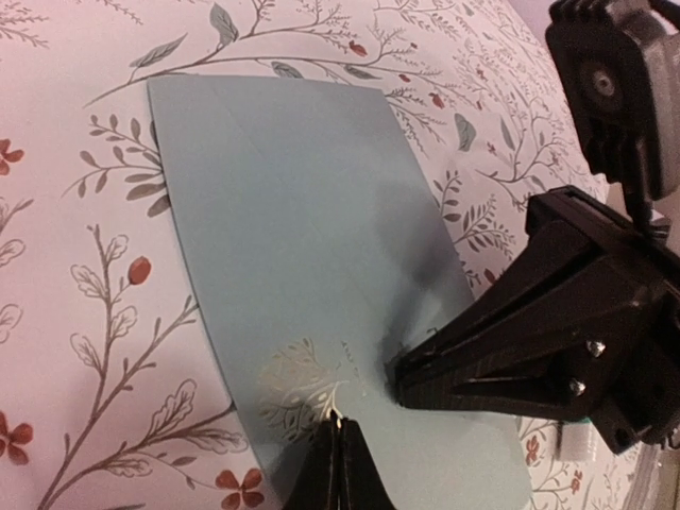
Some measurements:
farther from viewpoint the surface at (152, 344) vs the surface at (412, 181) - The surface at (412, 181).
farther from viewpoint the surface at (492, 310) vs the surface at (580, 100) - The surface at (492, 310).
3D dist the surface at (152, 344) to the surface at (240, 116) - 8.1cm.
the surface at (490, 383) depth value - 10.9cm.
the surface at (240, 116) camera distance - 11.8cm.
